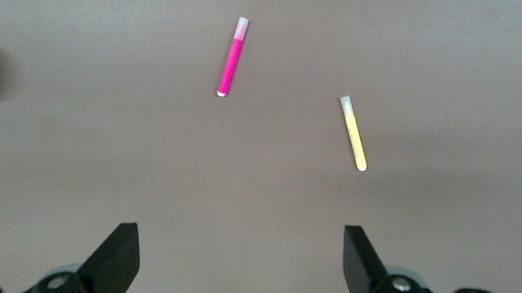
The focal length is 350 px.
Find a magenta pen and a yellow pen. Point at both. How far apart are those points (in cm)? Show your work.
Magenta pen: pixel (242, 23), depth ~ 56.8 cm
Yellow pen: pixel (346, 101), depth ~ 58.7 cm
Offset across the image ~ 21.5 cm
Depth offset = 58.7 - 56.8 = 1.9 cm
Straight-line distance = sqrt(offset across the image**2 + depth offset**2) = sqrt(21.5**2 + 1.9**2) = 21.6 cm
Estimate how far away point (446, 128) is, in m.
0.595
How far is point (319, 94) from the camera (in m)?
0.589
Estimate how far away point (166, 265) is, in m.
0.640
